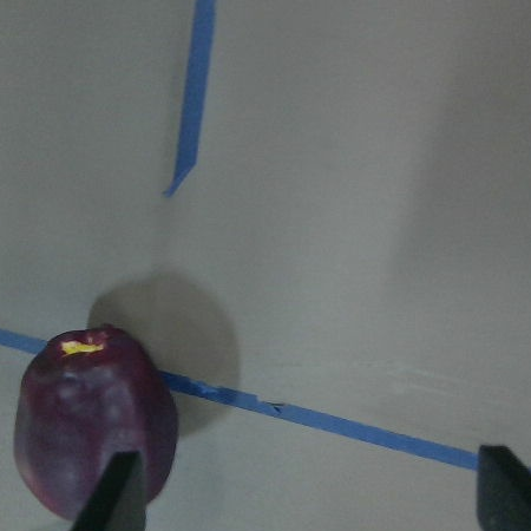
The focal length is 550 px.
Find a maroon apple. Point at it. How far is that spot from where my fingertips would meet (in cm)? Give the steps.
Where the fingertips would meet: at (307, 463), depth ~ 16.0 cm
Maroon apple: at (94, 400), depth ~ 25.2 cm
Ahead = object depth - fingertip depth = 25.2 - 16.0 = 9.2 cm
Right of the fingertips ~ -9.1 cm
Down from the fingertips ~ 0.4 cm
Distance = sqrt(ahead**2 + right**2 + down**2) = sqrt(9.2**2 + (-9.1)**2 + 0.4**2) = 12.9 cm
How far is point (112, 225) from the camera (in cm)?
27.2
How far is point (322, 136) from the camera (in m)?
0.239
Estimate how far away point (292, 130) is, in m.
0.241
